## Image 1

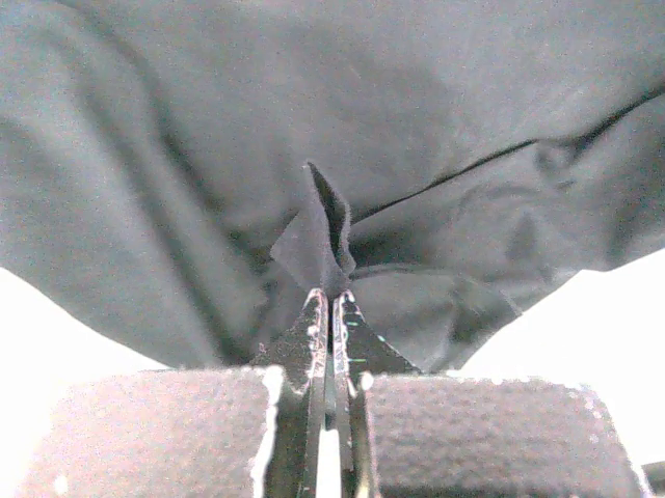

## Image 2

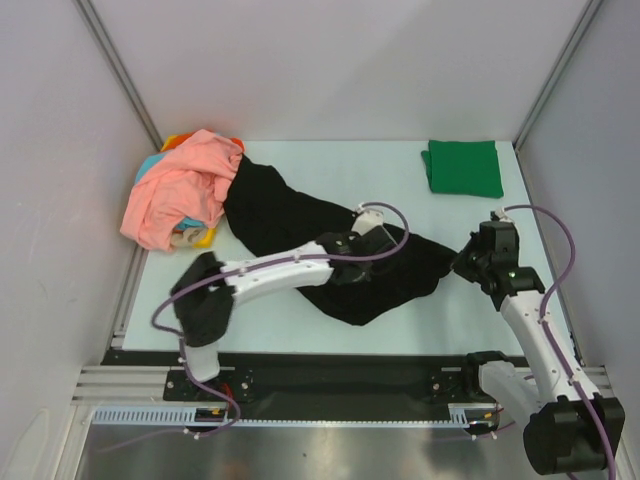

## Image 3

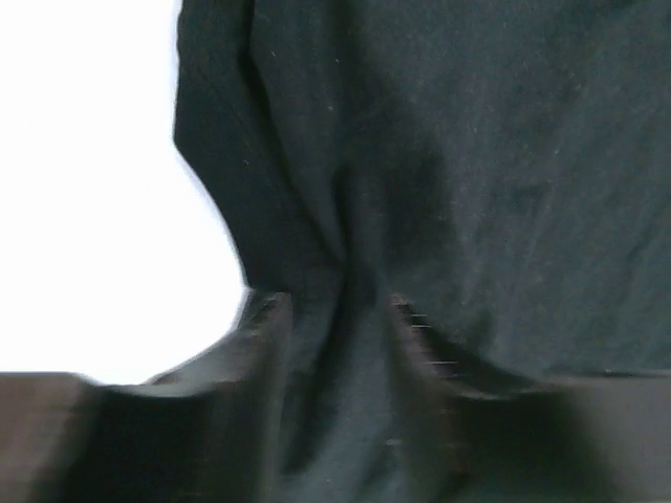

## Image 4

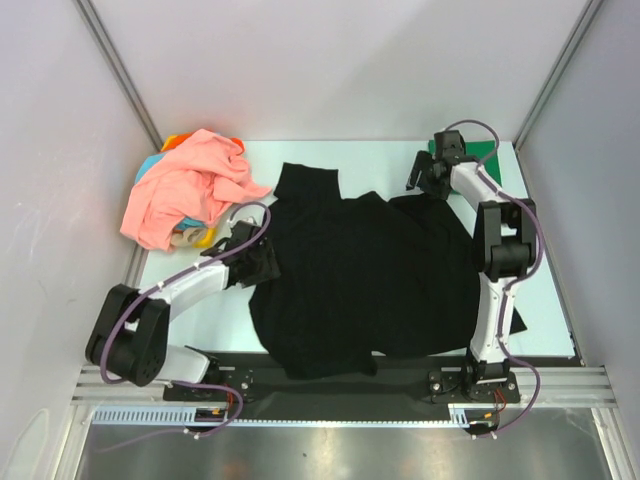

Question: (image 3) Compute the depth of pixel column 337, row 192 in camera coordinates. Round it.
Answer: about 15 centimetres

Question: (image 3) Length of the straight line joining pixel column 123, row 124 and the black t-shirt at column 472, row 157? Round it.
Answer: about 12 centimetres

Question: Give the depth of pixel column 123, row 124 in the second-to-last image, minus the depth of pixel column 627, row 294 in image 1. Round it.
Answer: -12 centimetres

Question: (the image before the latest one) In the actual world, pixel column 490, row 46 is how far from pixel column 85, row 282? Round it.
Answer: about 16 centimetres

